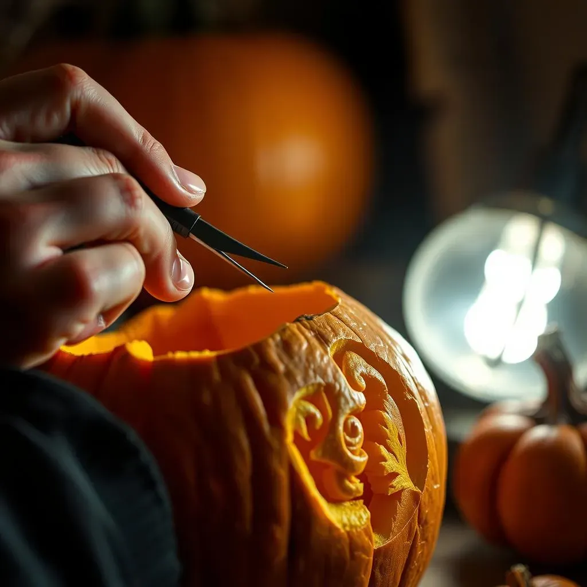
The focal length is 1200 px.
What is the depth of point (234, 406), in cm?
42.8
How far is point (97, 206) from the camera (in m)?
0.404
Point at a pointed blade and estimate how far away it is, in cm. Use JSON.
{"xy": [226, 242], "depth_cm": 44.2}
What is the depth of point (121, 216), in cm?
40.9
